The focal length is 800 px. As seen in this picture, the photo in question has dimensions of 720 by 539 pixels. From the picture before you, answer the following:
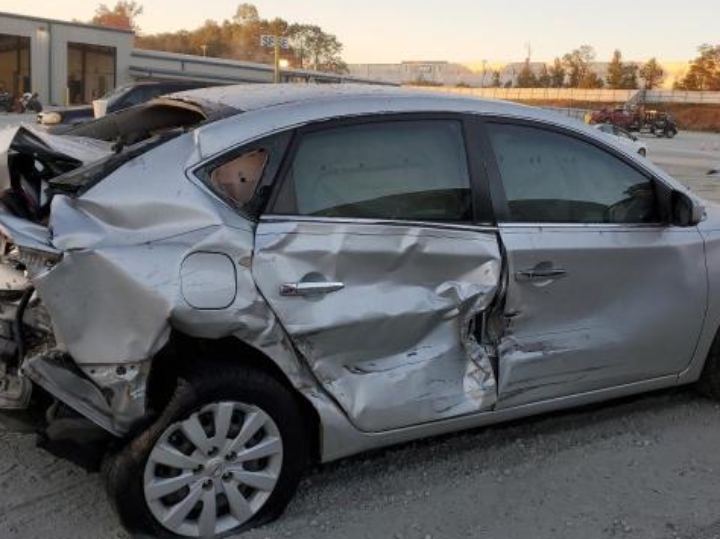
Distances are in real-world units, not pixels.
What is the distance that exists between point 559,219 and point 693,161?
24.9 meters

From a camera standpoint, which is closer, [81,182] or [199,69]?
[81,182]

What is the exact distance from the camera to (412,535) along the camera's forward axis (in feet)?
10.2

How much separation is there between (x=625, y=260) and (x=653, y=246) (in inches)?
8.7

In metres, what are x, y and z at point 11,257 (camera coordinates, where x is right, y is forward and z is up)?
(-1.27, 2.91, 0.04)

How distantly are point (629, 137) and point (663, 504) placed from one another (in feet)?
84.8

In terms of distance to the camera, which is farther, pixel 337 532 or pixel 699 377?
pixel 699 377

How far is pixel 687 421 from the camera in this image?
4.32 metres

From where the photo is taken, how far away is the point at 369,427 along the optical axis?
3.23 meters

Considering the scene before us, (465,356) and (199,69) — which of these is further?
(199,69)

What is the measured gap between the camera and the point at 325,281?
121 inches

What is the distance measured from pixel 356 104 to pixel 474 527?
182 cm

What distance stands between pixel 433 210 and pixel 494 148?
478 mm

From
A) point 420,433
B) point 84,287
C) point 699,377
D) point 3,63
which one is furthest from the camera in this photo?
point 3,63

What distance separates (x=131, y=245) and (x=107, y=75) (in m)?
59.2

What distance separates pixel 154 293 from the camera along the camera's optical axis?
9.00 feet

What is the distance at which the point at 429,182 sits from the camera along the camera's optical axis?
341 cm

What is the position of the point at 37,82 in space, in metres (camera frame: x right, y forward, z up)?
(-20.87, 51.61, 12.08)

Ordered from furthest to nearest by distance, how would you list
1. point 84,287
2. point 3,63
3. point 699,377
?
1. point 3,63
2. point 699,377
3. point 84,287

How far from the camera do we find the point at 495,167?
11.8 ft

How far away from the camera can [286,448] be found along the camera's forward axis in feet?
10.1

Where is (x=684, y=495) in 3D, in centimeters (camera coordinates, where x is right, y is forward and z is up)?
(143, 351, -99)

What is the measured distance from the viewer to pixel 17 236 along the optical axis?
8.97 feet
